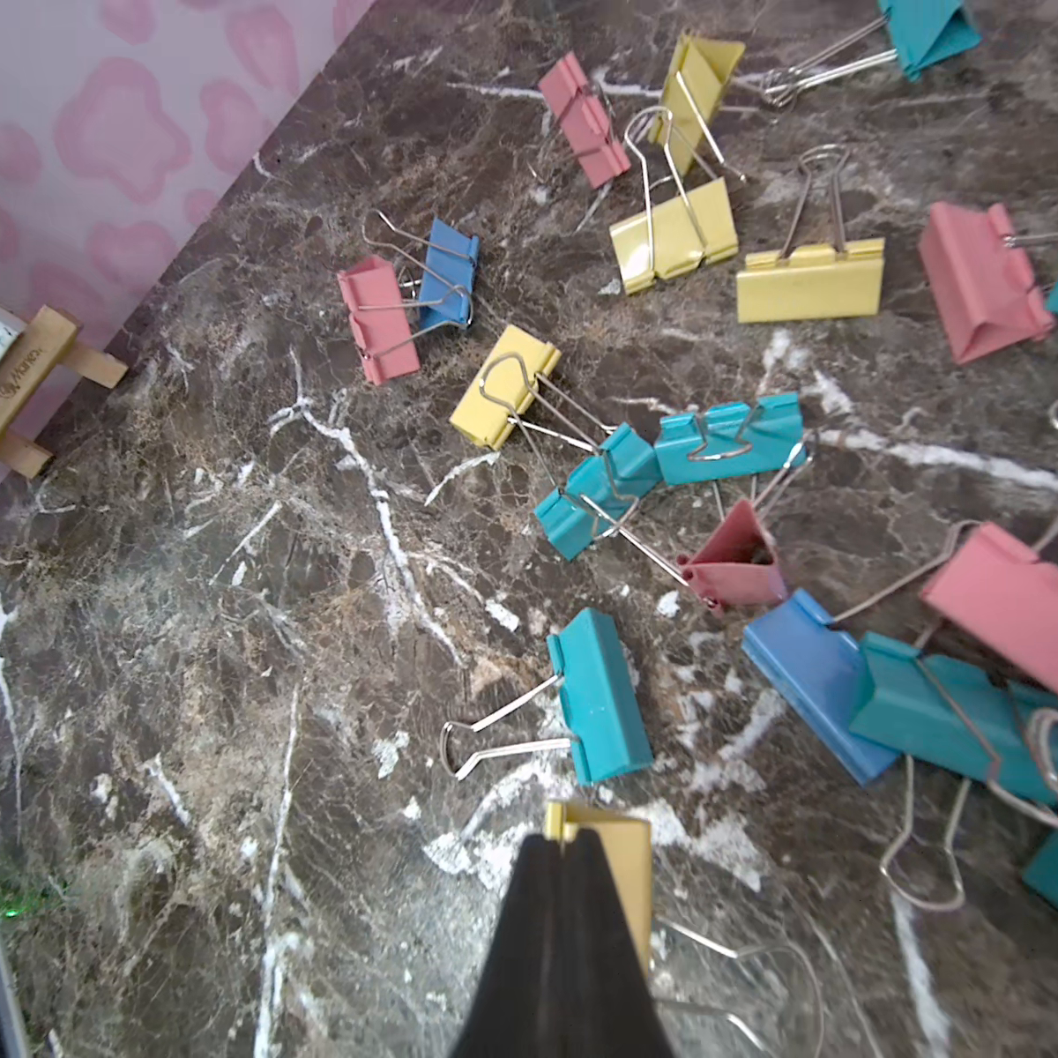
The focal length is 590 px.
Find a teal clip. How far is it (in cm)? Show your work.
Location: (735, 438)
Edges: (656, 456), (803, 427)
Size in the image = √((803 − 656)² + (456 − 427)²) = 150 px
Real size ≈ 5.1 cm
Depth = focal length × real size ÷ size in the image = 590 × 5.1 ÷ 150 = 20.1 cm
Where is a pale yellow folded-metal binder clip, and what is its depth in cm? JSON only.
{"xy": [817, 280], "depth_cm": 22.2}
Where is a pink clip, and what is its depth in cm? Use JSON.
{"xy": [1011, 597], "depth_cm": 15.7}
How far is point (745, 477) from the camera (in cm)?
22.2
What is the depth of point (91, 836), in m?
0.290
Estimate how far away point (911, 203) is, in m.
0.233
